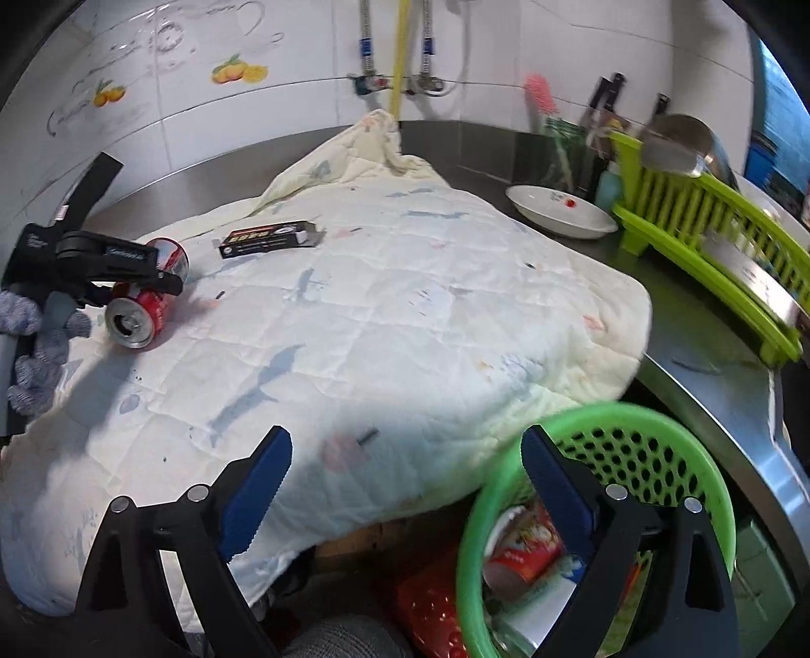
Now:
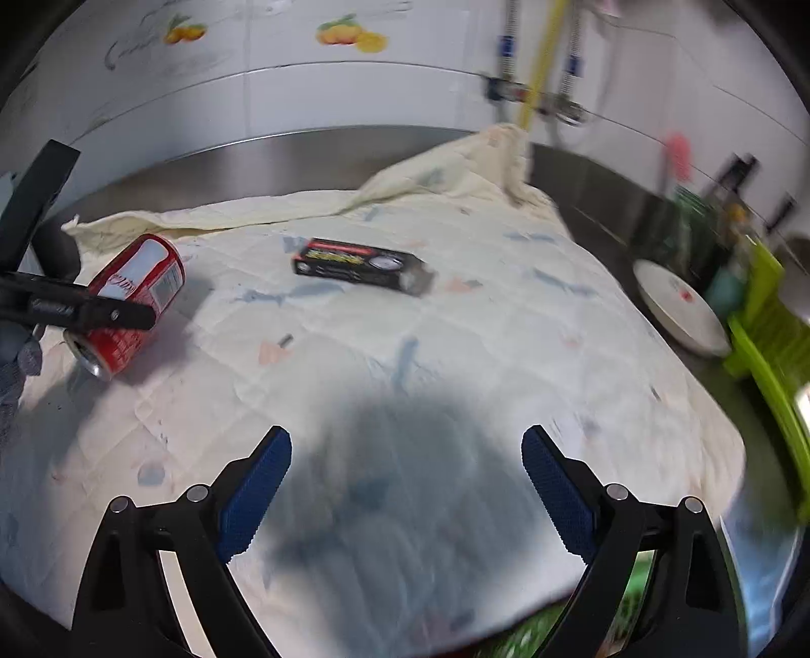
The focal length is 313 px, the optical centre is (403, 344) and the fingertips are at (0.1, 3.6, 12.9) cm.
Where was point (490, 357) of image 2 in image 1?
[369, 266]
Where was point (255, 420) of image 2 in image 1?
[203, 343]
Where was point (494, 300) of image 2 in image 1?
[372, 235]
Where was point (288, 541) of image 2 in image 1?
[228, 405]
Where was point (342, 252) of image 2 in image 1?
[254, 232]
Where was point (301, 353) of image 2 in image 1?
[230, 298]
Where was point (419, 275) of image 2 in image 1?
[312, 233]
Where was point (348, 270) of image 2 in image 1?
[259, 242]
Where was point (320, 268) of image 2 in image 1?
[239, 247]
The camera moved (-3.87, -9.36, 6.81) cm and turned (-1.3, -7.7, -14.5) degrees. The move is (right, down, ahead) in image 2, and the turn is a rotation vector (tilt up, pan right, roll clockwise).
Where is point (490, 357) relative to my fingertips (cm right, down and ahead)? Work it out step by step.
Same point in image 1: (369, 266)
Lens distortion: small
Corrected for the turn = (369, 266) rotated by (1.3, 7.7, 14.5) degrees = (432, 258)
Disparity in y = 258 - 357 = -99 px
Pixels from centre = 258 - 344 = -86 px
Depth = (focal length × move down - pixels from centre × move ahead) / disparity = (313 × (-9.36) - (-86) × 6.81) / (-99) = (-2929.68 - (-585.66)) / (-99) = -2344.02 / (-99) = 23.7 cm
Right of the camera = (x - centre x) × depth / focal length = (490 - 403) × 23.7 / 313 = 6.6 cm
Down from the camera = (y - centre y) × depth / focal length = (357 - 344) × 23.7 / 313 = 1.0 cm
From the fingertips = (right, down, depth) - fingertips = (6.6, 1.0, 23.7) - (0.1, 3.6, 12.9) = (6.5, -2.6, 10.8) cm
Would closing now pinch that exact spot? no
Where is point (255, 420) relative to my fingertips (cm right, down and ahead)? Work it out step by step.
Same point in image 1: (203, 343)
Lens distortion: too large to triangulate
Depth by eye ≈ 17.9 cm
Right of the camera ≈ -9.4 cm
Down from the camera ≈ 4.9 cm
From the fingertips = (right, down, depth) - fingertips = (-9.4, 4.9, 17.9) - (0.1, 3.6, 12.9) = (-9.5, 1.3, 5.0) cm
Would closing now pinch that exact spot? no
